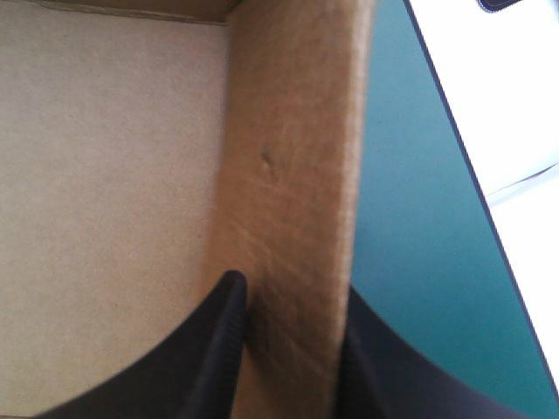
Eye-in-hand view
1. Out of the spot at pixel 145,385 and the spot at pixel 424,203, which one is the farther away?
The spot at pixel 424,203
2. how far is the spot at pixel 145,385 from the spot at pixel 203,246 in real life
In cm, please. No need to be exact.
About 12 cm
3. how far between the spot at pixel 132,120 and the spot at pixel 424,203
In cm, please. No need to be exact.
About 13 cm
4. What's the depth of the spot at pixel 132,120 in this frame? In cm, please. No need to be exact.
About 18 cm
5. What's the straight distance from the spot at pixel 77,374 over to the spot at pixel 19,288? In cm, please. No need to be exact.
About 4 cm
6. What's the z-distance of the spot at pixel 77,374 from the camera? In cm, please. No need to be exact.
About 19 cm
7. is the camera less than 30 cm away from the spot at pixel 203,246
Reply YES or NO.
YES
